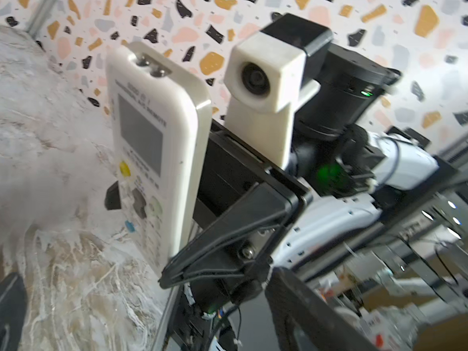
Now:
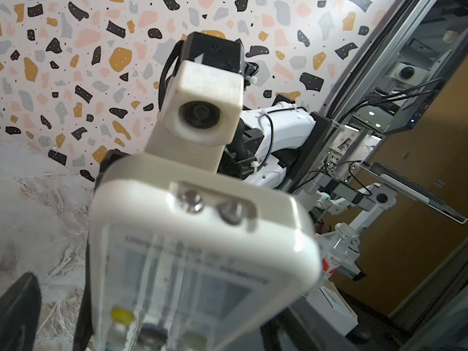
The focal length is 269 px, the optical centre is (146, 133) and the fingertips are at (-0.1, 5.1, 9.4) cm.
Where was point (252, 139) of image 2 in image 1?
[373, 156]
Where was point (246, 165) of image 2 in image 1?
[360, 182]
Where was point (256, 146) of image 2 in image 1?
[374, 164]
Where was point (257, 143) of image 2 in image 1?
[375, 161]
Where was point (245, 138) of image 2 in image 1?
[366, 152]
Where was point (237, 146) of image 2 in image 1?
[354, 159]
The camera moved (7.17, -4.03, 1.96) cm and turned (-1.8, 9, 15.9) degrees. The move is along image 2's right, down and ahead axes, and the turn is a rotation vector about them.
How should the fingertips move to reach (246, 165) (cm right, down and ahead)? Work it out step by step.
Same point in image 1: (360, 182)
Lens distortion: small
Corrected for the turn = (360, 182) rotated by (1.8, -9, -15.9) degrees = (302, 120)
Parallax in x = 302 - 246 = 56 px
Pixels from centre = 302 - 146 = 156 px
Depth = (focal length · move right - pixels from centre · move ahead) / parallax = (269 · 7.17 - 156 · 1.96) / 56 = (1928.73 - 305.76) / 56 = 1622.97 / 56 = 29.0 cm
Right of the camera ≈ 10.7 cm
Down from the camera ≈ 3.2 cm
From the fingertips = (right, down, depth) - fingertips = (10.7, 3.2, 29.0) - (-0.1, 5.1, 9.4) = (10.8, -1.9, 19.6) cm
Is that point where the fingertips would close? no
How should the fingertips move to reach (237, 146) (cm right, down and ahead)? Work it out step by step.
Same point in image 1: (354, 159)
Lens distortion: small
Corrected for the turn = (354, 159) rotated by (1.8, -9, -15.9) degrees = (292, 102)
Parallax in x = 292 - 237 = 55 px
Pixels from centre = 292 - 146 = 146 px
Depth = (focal length · move right - pixels from centre · move ahead) / parallax = (269 · 7.17 - 146 · 1.96) / 55 = (1928.73 - 286.16) / 55 = 1642.57 / 55 = 29.9 cm
Right of the camera = (x - centre x) · depth / focal length = (237 - 146) · 29.9 / 269 = 10.1 cm
Down from the camera = (y - centre y) · depth / focal length = (146 - 133) · 29.9 / 269 = 1.4 cm
From the fingertips = (right, down, depth) - fingertips = (10.1, 1.4, 29.9) - (-0.1, 5.1, 9.4) = (10.2, -3.7, 20.5) cm
Is that point where the fingertips would close? no
